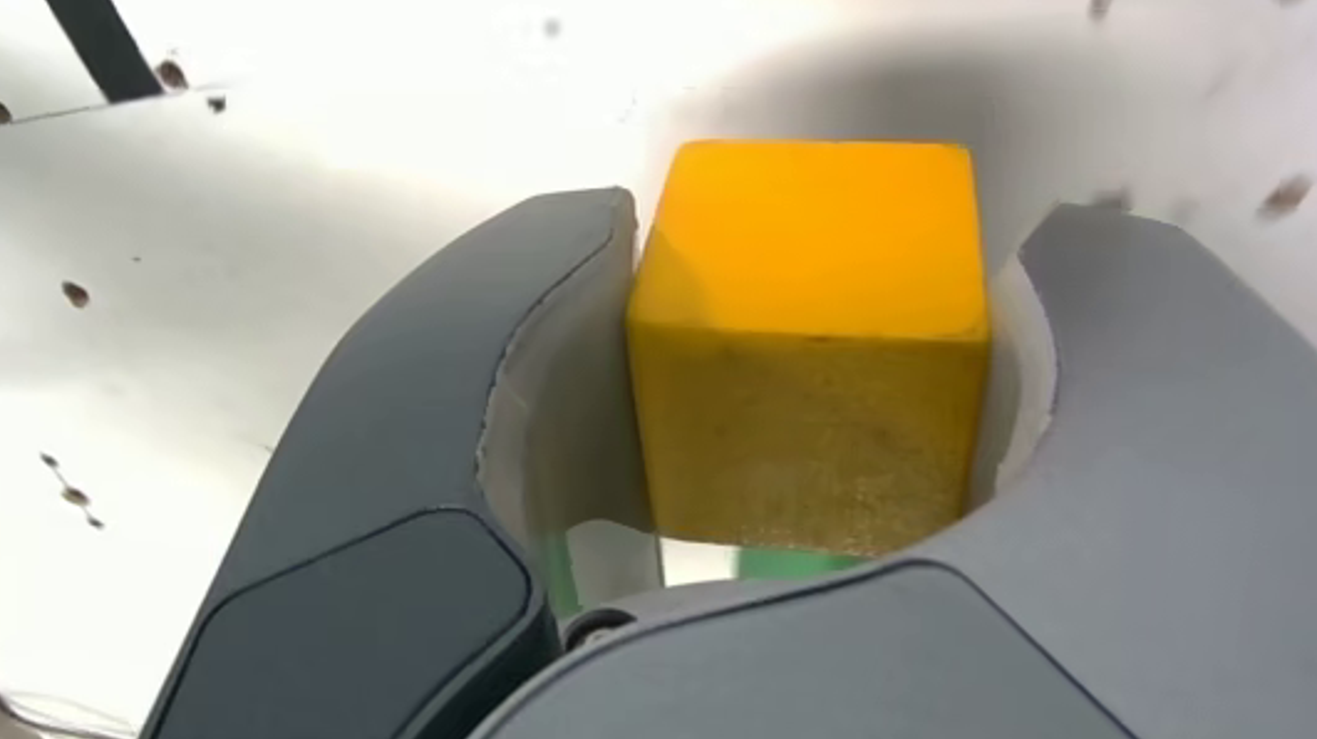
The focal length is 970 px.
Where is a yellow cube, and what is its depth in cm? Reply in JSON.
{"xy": [807, 455], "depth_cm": 11.3}
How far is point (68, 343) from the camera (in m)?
0.342
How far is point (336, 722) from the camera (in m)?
0.062
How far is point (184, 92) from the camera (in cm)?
27.0
